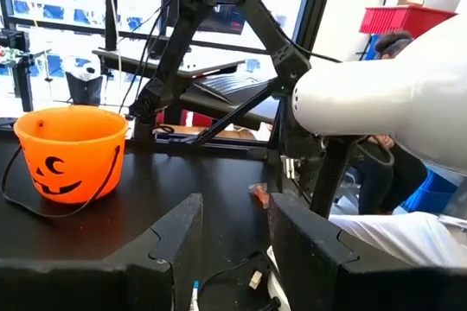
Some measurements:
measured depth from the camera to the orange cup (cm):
43
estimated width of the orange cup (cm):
15
